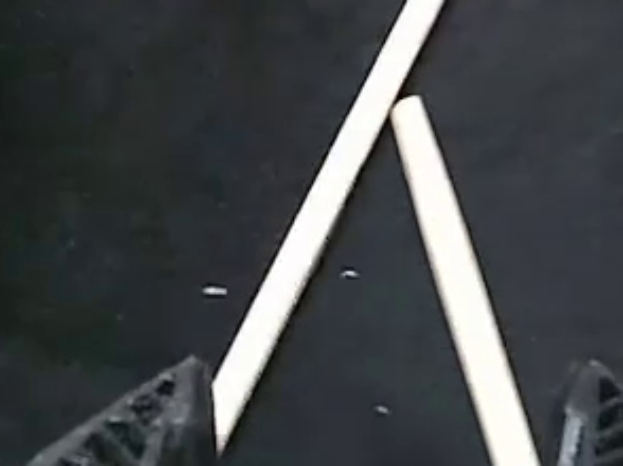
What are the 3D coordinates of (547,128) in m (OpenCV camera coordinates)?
(0.041, -0.018, 0.171)

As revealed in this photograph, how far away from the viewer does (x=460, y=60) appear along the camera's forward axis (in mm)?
175

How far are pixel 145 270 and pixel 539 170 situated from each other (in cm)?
7.2

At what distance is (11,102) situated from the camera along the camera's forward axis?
18.0cm

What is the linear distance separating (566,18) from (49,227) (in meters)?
0.100

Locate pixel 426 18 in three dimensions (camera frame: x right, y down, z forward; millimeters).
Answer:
(21, -39, 178)

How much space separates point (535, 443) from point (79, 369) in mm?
79

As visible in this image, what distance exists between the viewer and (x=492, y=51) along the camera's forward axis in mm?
175

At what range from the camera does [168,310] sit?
0.169m

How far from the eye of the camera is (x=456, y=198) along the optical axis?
17.0 cm

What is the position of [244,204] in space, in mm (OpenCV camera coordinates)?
(-12, -5, 172)

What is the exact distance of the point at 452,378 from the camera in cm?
16.3

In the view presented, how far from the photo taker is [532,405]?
0.529ft

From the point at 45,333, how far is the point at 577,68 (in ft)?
0.345

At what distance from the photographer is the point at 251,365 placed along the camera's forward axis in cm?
16.6

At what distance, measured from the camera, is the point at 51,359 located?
0.169 metres

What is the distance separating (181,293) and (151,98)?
37mm
